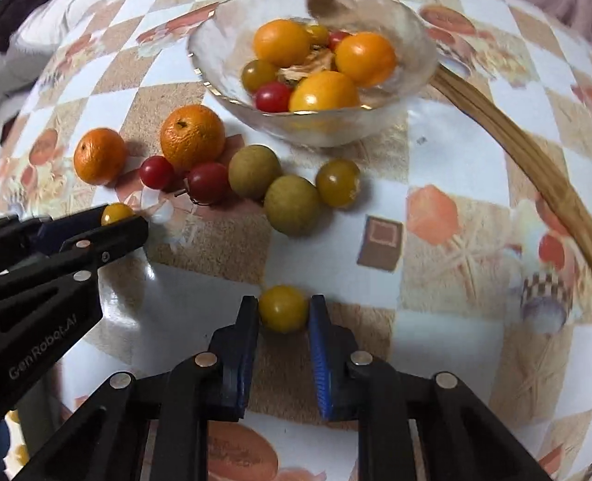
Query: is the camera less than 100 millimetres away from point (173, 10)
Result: nope
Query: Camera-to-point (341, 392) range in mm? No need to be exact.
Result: It's roughly 71 millimetres from the lens.
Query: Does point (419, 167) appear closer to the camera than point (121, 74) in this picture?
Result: yep
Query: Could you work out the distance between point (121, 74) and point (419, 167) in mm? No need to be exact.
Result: They're about 252 millimetres apart.
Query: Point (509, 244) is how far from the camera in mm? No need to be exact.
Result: About 126 millimetres from the camera.
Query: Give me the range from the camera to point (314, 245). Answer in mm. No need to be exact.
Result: Around 139 millimetres.
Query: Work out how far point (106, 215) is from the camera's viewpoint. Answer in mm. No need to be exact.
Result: About 134 millimetres from the camera.
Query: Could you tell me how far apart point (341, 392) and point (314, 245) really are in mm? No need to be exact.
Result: Around 79 millimetres.
